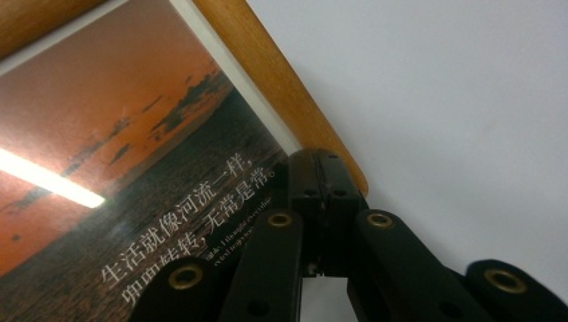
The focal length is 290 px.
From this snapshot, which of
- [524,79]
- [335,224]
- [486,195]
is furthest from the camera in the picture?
[524,79]

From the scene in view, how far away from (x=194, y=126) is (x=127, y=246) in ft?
0.134

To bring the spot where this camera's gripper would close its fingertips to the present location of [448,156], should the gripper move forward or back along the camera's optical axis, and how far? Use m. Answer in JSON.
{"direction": "forward", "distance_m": 0.026}

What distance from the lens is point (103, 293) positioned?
0.083m

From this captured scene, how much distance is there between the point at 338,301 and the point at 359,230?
0.157 feet

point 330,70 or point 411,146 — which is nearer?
point 411,146

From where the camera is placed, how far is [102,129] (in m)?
0.086

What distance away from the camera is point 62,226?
0.081m

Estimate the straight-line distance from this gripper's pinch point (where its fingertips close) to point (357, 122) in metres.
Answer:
0.054

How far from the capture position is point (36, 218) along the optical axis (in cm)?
8.0

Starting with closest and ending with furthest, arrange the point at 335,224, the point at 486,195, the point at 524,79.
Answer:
the point at 335,224 → the point at 486,195 → the point at 524,79

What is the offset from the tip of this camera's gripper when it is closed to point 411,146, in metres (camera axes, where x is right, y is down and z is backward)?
(0.054, -0.015, -0.029)

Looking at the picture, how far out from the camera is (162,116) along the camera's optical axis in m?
0.091

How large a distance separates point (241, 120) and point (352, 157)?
0.210ft

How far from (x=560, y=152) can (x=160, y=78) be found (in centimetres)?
17.8

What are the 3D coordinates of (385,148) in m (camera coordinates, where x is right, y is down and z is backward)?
(0.050, -0.007, -0.141)

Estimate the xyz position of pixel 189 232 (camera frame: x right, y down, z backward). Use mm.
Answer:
(-29, 22, -90)

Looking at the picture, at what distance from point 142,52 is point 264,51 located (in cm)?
3.8

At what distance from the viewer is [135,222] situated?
8.6 cm

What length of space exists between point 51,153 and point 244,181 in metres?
0.056

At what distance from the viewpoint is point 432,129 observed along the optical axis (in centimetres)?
14.5

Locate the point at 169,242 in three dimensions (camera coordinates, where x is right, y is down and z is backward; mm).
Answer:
(-35, 25, -89)

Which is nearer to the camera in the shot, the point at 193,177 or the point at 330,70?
the point at 193,177

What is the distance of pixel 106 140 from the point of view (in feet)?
0.281

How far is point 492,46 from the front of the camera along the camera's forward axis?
165 mm

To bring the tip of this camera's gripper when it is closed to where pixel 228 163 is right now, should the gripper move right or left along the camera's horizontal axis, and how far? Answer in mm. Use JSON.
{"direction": "left", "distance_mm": 27}
